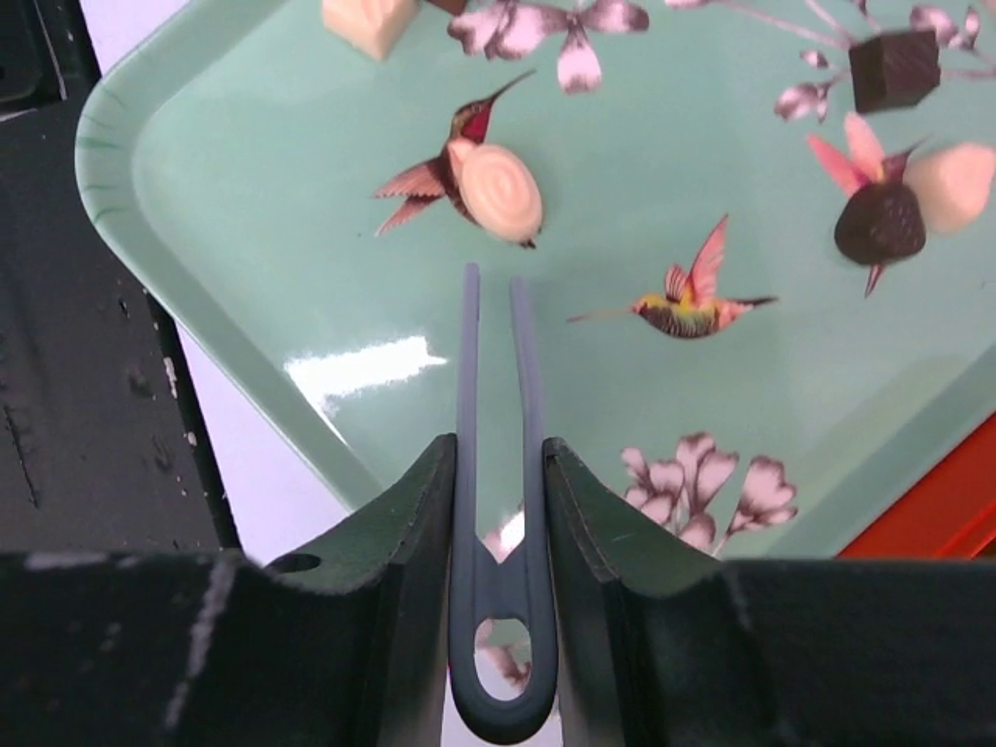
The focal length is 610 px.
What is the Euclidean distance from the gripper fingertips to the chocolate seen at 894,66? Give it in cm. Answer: The chocolate seen at 894,66 sits 21.2 cm from the gripper's fingertips.
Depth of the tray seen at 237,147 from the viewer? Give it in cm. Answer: The tray seen at 237,147 appears at a camera distance of 22.5 cm.
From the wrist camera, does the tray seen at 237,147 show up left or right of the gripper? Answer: For alignment with the tray seen at 237,147, the direction of travel is left.
